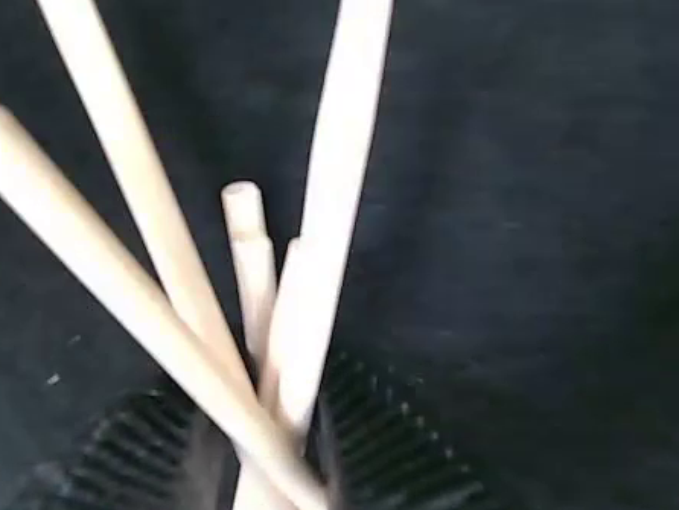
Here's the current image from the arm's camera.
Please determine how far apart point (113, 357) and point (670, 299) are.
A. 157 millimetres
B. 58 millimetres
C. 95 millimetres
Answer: C
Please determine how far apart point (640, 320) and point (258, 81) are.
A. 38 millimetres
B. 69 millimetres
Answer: B
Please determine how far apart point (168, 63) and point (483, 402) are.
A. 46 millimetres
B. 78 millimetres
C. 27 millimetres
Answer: B
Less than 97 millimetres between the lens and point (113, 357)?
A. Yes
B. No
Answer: B
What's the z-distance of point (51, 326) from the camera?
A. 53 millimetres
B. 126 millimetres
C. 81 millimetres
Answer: B
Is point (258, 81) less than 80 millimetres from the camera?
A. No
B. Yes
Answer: A
